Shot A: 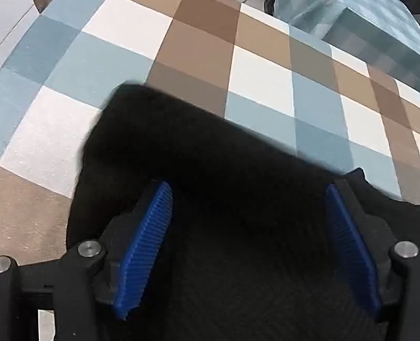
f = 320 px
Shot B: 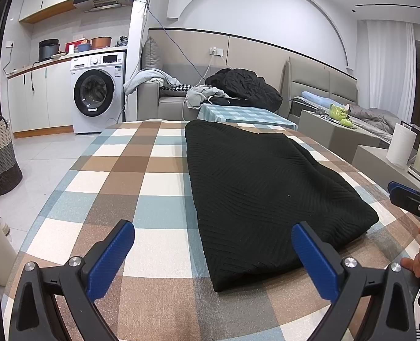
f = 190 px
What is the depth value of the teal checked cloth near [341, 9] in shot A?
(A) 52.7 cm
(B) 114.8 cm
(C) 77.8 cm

(C) 77.8 cm

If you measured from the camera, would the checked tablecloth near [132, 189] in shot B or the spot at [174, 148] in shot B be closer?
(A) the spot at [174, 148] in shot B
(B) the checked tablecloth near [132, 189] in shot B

(B) the checked tablecloth near [132, 189] in shot B

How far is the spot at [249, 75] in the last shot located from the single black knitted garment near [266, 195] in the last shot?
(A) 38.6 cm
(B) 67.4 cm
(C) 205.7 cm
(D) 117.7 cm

(C) 205.7 cm

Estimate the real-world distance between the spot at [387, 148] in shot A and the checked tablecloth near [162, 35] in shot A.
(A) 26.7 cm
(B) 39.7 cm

(A) 26.7 cm

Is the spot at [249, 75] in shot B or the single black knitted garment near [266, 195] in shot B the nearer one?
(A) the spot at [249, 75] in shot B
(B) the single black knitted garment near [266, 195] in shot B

(B) the single black knitted garment near [266, 195] in shot B

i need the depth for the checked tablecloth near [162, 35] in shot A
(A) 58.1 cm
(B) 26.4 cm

(B) 26.4 cm

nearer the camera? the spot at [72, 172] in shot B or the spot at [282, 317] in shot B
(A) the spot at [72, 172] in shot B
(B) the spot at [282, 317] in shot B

(B) the spot at [282, 317] in shot B

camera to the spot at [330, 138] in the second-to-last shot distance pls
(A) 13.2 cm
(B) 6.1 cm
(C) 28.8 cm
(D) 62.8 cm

(C) 28.8 cm

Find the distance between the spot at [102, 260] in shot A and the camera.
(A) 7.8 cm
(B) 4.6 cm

(A) 7.8 cm

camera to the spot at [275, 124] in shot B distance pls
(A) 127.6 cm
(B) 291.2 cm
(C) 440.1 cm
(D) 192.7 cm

(A) 127.6 cm

